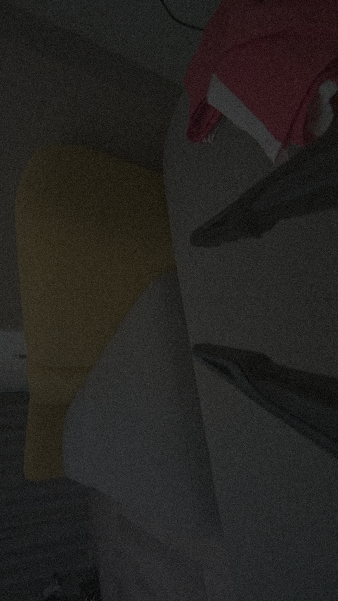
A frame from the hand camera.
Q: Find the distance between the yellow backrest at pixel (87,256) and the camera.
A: 0.62 metres
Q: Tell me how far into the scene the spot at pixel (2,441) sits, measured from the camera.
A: 2.83 metres
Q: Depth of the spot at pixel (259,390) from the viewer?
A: 0.07 metres
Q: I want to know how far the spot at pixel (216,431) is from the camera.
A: 0.31 metres
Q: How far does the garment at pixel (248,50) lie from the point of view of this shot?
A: 0.19 metres
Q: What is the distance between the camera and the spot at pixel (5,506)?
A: 2.55 metres
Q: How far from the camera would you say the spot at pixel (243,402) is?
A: 0.26 metres
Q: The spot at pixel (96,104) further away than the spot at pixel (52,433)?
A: no
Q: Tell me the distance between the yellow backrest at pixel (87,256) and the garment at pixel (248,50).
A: 0.52 metres
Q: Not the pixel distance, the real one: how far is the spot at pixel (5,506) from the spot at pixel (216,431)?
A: 3.51 metres
